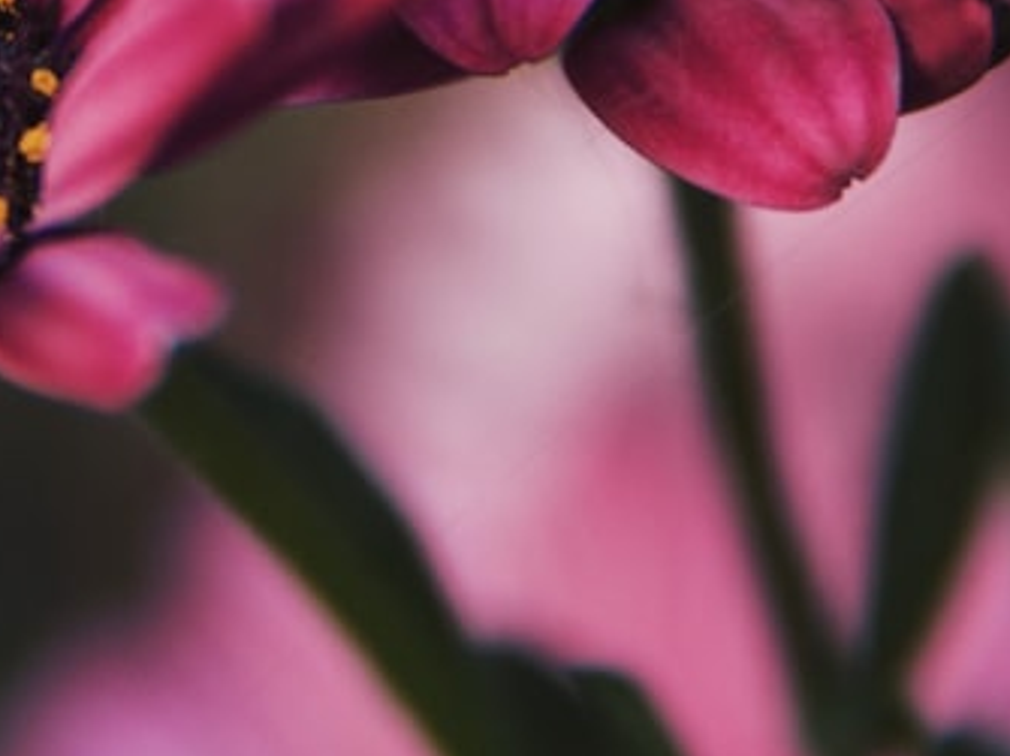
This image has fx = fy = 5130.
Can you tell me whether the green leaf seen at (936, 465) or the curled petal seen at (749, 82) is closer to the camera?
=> The curled petal
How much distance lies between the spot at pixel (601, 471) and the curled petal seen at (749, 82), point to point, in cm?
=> About 8.0 cm
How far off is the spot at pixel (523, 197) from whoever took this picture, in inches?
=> About 10.3 in
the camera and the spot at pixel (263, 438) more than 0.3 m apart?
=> No
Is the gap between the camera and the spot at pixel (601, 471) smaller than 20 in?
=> Yes
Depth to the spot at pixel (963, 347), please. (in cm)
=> About 20.3 cm
